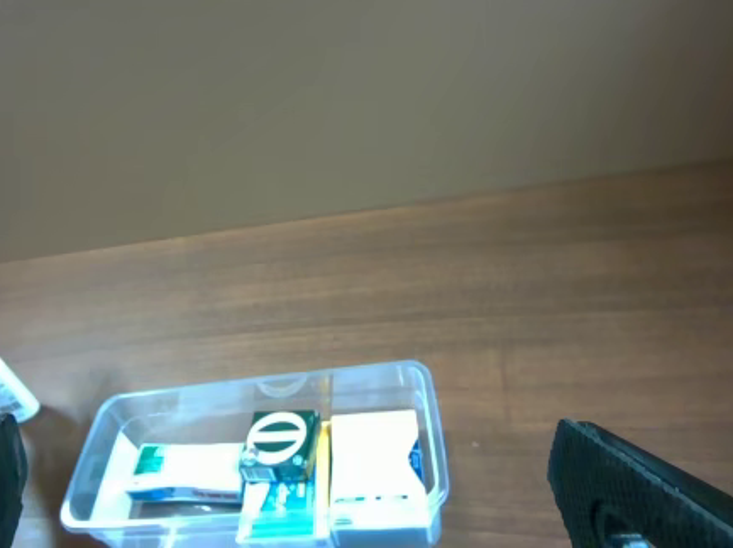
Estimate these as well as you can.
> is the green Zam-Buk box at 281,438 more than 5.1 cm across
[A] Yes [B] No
A
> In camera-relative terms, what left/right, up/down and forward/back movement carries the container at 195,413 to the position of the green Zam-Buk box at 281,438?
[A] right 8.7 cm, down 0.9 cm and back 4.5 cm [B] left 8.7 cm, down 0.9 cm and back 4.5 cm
A
